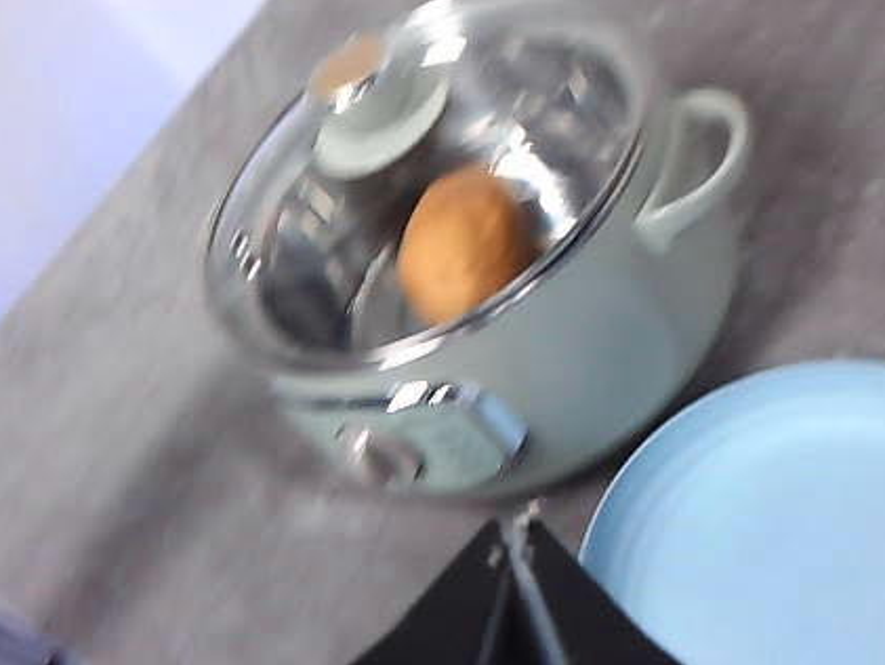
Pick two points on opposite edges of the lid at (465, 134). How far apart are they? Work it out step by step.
Real span ≈ 22.2 cm
Edge pixels: (252, 348), (594, 6)
Span in the image = √((594 - 252)² + (348 - 6)²) = 484 px
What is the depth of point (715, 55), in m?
0.607
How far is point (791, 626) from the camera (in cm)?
38.1
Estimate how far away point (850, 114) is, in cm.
52.7
